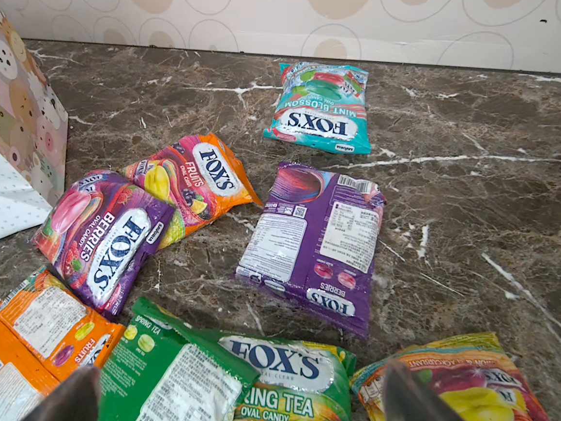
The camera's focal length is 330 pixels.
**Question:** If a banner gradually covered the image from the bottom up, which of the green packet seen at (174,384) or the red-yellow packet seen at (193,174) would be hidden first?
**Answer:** The green packet.

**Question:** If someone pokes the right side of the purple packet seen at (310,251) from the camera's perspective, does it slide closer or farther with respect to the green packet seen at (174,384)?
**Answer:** Closer.

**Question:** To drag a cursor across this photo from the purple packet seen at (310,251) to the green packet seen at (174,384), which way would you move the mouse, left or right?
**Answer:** Left.

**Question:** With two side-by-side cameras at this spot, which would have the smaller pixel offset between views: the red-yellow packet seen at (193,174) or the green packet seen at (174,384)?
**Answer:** The red-yellow packet.

